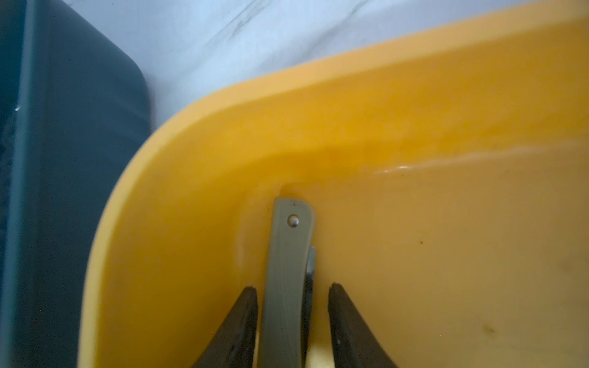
Operator: Give the depth of the spot at pixel column 413, row 192 relative to the camera.
(1) 0.8 inches
(2) 2.2 inches
(3) 1.3 inches
(4) 3.6 inches
Robot: (4)
Operator: Is the spot at pixel column 256, row 297 less than 7 inches from the camera?
(1) Yes
(2) No
Robot: (1)
Operator: Of the spot at pixel column 120, row 247 and the spot at pixel column 460, row 322, which is a longer way from the camera?
(1) the spot at pixel column 120, row 247
(2) the spot at pixel column 460, row 322
Robot: (2)
Operator: Camera-to-spot at pixel column 63, row 14 range?
(1) 3.7 inches
(2) 2.0 inches
Robot: (1)
Operator: how far the spot at pixel column 59, row 188 from the spot at pixel column 63, row 14
(1) 3.0 inches
(2) 5.8 inches
Robot: (1)
Operator: Is the spot at pixel column 64, row 114 more than 1 inch from where the picture was taken?
(1) No
(2) Yes
Robot: (2)
Operator: Camera-to-spot at pixel column 59, row 188 range?
(1) 3.1 inches
(2) 10.8 inches
(3) 5.8 inches
Robot: (1)
